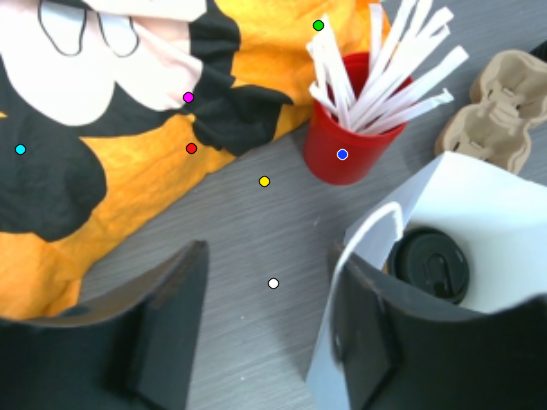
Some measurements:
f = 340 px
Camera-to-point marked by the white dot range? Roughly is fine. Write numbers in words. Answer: eighteen inches
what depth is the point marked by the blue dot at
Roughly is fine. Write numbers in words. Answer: fifteen inches
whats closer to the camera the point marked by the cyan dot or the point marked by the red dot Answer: the point marked by the cyan dot
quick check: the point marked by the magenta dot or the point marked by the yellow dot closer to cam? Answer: the point marked by the magenta dot
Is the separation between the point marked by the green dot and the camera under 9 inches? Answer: no
